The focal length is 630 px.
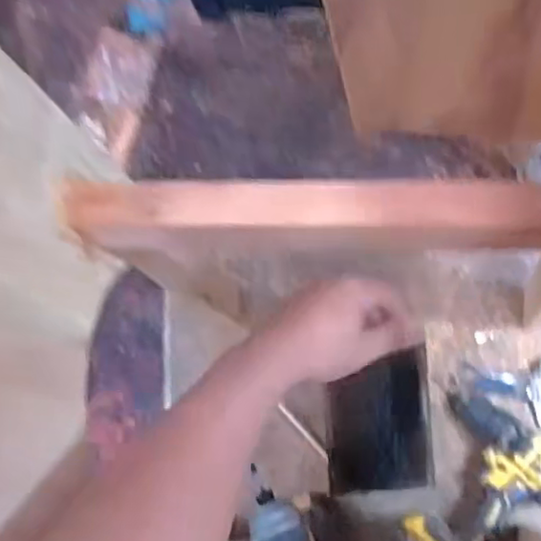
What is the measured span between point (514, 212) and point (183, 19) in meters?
1.347

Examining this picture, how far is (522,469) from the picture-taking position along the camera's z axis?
2.366ft

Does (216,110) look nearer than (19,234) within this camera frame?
No

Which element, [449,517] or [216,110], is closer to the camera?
[449,517]

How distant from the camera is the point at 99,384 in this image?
1.523 metres

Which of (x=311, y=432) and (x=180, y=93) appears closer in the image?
(x=311, y=432)

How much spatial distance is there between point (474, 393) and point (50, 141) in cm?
57.5

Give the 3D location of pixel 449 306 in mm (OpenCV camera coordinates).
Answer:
(251, 53, 865)

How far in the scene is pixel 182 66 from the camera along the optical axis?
1689mm

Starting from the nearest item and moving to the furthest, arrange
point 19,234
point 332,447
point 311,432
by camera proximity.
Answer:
point 19,234
point 332,447
point 311,432

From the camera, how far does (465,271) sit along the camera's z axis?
0.869m

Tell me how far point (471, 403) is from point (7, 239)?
58.9cm

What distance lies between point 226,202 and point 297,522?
1.107 ft

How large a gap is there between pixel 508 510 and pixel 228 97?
1262 millimetres

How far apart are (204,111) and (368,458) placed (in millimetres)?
1138

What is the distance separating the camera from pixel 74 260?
530 mm

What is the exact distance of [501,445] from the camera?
73.5cm

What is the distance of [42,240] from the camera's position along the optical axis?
49.7 cm

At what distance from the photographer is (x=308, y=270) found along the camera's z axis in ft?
3.048

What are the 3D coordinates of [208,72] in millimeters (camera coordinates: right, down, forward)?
(-122, -433, 1696)

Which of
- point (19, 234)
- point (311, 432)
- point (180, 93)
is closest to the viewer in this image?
point (19, 234)

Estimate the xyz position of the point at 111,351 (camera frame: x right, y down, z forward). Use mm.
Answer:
(-354, 203, 1539)

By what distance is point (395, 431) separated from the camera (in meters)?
0.783
